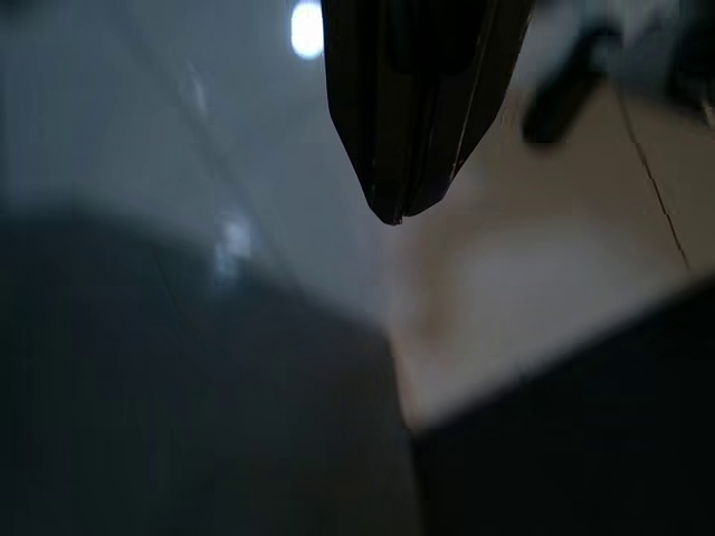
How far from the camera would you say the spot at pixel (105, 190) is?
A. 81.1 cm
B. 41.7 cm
A
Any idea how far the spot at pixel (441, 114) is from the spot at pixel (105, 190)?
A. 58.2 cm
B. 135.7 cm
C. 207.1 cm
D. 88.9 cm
D
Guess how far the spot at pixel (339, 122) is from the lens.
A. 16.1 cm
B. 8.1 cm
B
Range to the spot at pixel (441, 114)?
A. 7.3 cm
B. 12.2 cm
A
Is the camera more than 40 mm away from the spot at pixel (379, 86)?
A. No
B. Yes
B
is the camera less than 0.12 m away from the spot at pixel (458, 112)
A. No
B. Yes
B
